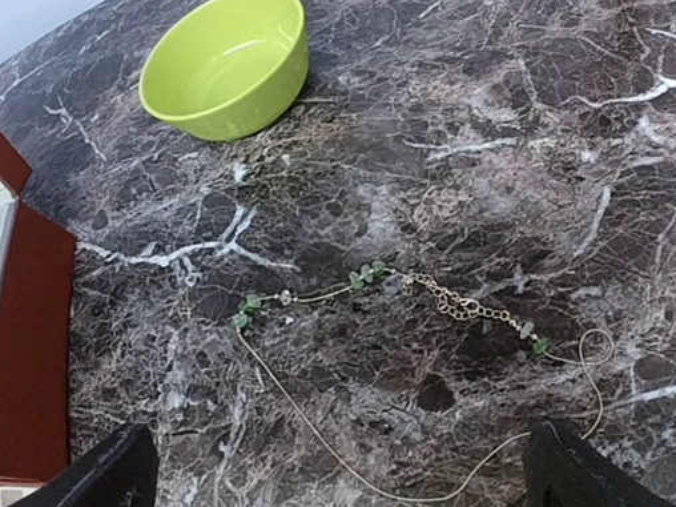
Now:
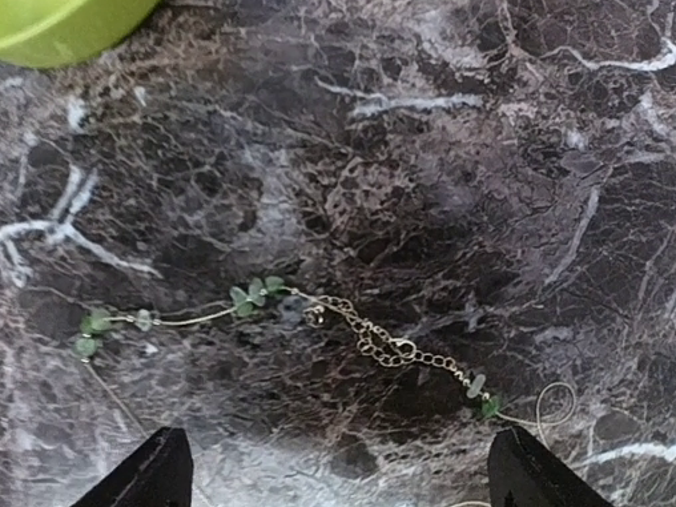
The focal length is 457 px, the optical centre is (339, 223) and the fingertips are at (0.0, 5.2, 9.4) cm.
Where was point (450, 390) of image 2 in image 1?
[507, 337]
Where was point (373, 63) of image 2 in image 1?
[440, 126]
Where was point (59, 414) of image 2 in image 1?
[209, 375]
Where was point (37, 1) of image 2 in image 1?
[210, 96]
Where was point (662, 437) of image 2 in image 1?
out of view
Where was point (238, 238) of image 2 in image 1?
[355, 242]
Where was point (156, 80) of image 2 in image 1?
[297, 149]
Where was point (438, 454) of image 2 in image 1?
[502, 389]
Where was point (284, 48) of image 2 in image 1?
[381, 123]
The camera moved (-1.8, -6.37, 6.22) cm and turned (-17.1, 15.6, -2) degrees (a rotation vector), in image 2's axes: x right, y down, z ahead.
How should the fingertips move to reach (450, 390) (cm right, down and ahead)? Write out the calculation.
In image 1: (507, 337)
Lens distortion: noticeable, but triangulation still works here
Corrected for the turn = (507, 337) rotated by (17.1, -15.6, 2) degrees = (371, 198)
Disparity in y = 198 − 390 = -192 px
Pixels from centre = 198 − 223 = -25 px
Depth = (focal length × move down − pixels from centre × move ahead) ÷ disparity = (457 × (-6.37) − (-25) × 6.22) ÷ (-192) = (-2911.09 − (-155.5)) ÷ (-192) = -2755.59 ÷ (-192) = 14.4 cm
Right of the camera ≈ 3.7 cm
Down from the camera ≈ 5.6 cm
Offset = (right, down, depth) − fingertips = (3.7, 5.6, 14.4) − (0.0, 5.2, 9.4) = (3.7, 0.4, 5.0) cm
Between the fingers? no
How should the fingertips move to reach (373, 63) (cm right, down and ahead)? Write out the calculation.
In image 1: (440, 126)
Lens distortion: small
Corrected for the turn = (440, 126) rotated by (17.1, -15.6, 2) degrees = (323, -25)
Disparity in y = -25 − 63 = -88 px
Pixels from centre = -25 − 223 = -248 px
Depth = (focal length × move down − pixels from centre × move ahead) ÷ disparity = (457 × (-6.37) − (-248) × 6.22) ÷ (-88) = (-2911.09 − (-1542.56)) ÷ (-88) = -1368.53 ÷ (-88) = 15.6 cm
Right of the camera ≈ 1.2 cm
Down from the camera ≈ -5.7 cm
Offset = (right, down, depth) − fingertips = (1.2, -5.7, 15.6) − (0.0, 5.2, 9.4) = (1.2, -10.9, 6.2) cm
Between the fingers? no
